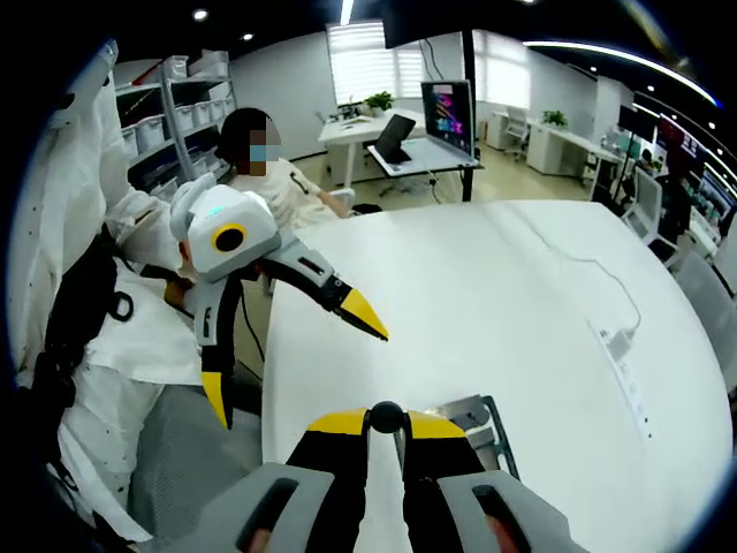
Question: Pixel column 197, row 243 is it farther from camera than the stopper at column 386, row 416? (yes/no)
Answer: Yes.

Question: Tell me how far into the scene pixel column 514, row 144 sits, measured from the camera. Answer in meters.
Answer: 3.197 m.

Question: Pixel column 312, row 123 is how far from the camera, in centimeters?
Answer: 329.2 cm.

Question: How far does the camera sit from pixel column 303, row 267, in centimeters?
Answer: 20.1 cm.

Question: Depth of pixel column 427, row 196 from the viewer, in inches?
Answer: 86.9 in.

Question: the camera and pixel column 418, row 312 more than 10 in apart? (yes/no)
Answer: Yes.

